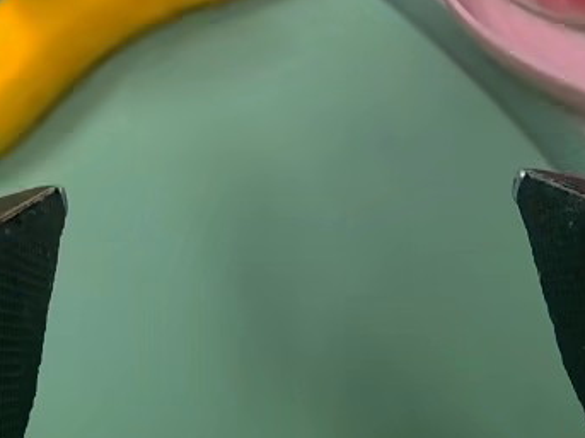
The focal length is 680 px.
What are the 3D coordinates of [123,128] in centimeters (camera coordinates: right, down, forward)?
(-6.1, -3.3, 23.7)

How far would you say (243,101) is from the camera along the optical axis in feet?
0.790

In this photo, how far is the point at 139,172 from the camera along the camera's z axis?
0.225 metres

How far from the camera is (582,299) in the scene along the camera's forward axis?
9.0 centimetres

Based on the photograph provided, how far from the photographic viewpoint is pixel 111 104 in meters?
0.242

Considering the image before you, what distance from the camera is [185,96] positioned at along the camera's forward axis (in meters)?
0.244

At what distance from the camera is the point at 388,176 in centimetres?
21.5

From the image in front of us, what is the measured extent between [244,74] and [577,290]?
17.8 cm

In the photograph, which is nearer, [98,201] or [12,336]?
[12,336]

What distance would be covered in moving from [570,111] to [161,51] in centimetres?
14.8

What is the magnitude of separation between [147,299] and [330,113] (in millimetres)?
90

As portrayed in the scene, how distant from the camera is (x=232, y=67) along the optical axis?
25.1 cm

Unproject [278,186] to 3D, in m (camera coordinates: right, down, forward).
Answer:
(-0.005, -0.011, 0.216)

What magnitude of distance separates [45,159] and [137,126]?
0.034 meters

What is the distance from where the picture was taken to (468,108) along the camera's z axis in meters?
0.228

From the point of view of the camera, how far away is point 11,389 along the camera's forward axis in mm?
77

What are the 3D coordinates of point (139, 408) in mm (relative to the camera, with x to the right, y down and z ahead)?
(-40, 49, 176)

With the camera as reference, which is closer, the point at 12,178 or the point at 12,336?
the point at 12,336

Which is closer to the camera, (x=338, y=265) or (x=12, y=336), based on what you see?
(x=12, y=336)

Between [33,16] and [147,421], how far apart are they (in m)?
0.145

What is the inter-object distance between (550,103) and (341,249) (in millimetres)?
88
